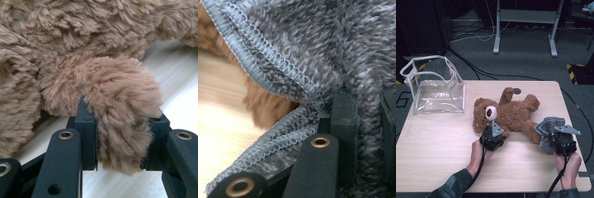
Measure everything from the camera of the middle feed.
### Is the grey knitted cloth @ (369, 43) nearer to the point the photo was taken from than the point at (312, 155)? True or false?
false

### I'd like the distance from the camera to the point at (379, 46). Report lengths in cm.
The camera is 9.0 cm from the point at (379, 46).

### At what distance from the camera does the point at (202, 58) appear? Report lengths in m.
Roughly 0.253 m.

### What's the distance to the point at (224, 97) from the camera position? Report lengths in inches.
Roughly 9.0 in from the viewpoint.

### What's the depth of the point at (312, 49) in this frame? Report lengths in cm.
The point at (312, 49) sits about 10.2 cm away.

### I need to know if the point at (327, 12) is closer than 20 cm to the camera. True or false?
true

